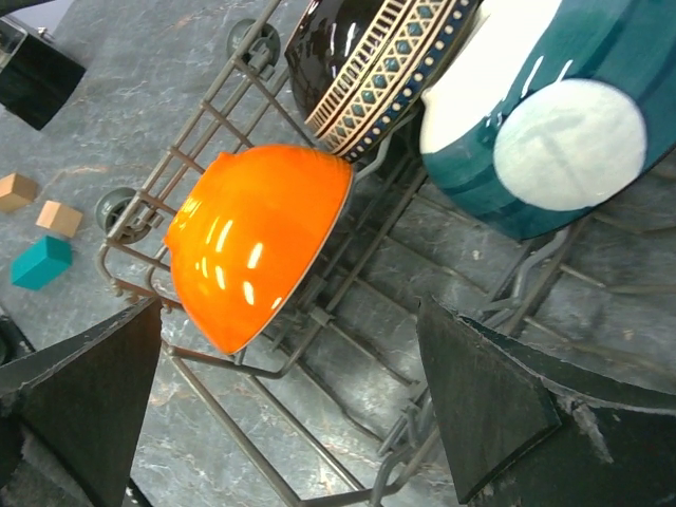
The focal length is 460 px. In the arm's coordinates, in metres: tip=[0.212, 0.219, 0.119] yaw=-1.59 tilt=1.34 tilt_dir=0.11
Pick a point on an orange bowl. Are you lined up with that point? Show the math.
Orange bowl: pixel (255, 241)
Where the gripper would land, going straight down: (394, 362)
Error right in the picture ≈ -0.027 m
Error up in the picture ≈ 0.036 m
Picture right, in the arm's axes = (cos(yaw), sin(yaw)) = (cos(-1.59), sin(-1.59)) = (-0.019, -1.000)
Picture up, in the arm's axes = (-sin(yaw), cos(yaw)) = (1.000, -0.019)
Move = error right × picture right + error up × picture up = -0.027 × (-0.019, -1.000) + 0.036 × (1.000, -0.019) = (0.037, 0.026) m
Goal = tip + move = (0.212, 0.219) + (0.037, 0.026) = (0.249, 0.245) m
Length of the move = √(0.037² + 0.026²) = 0.045 m
Lined up (within 0.02 m)? 0.045 ≥ 0.02, so no
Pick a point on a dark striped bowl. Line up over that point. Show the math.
Dark striped bowl: pixel (381, 58)
Where the gripper would land, going straight down: (394, 362)
Error right in the picture ≈ 0.034 m (as if seen from straight overhead; perspective puts the point's pixel left of the landing spot)
Error up in the picture ≈ 0.109 m
Picture right, in the arm's axes = (cos(yaw), sin(yaw)) = (cos(-1.59), sin(-1.59)) = (-0.019, -1.000)
Picture up, in the arm's axes = (-sin(yaw), cos(yaw)) = (1.000, -0.019)
Move = error right × picture right + error up × picture up = 0.034 × (-0.019, -1.000) + 0.109 × (1.000, -0.019) = (0.108, -0.036) m
Goal = tip + move = (0.212, 0.219) + (0.108, -0.036) = (0.320, 0.183) m
Length of the move = √(0.108² + (-0.036)²) = 0.114 m
Already lined up (within 0.02 m)? 0.114 ≥ 0.02, so no
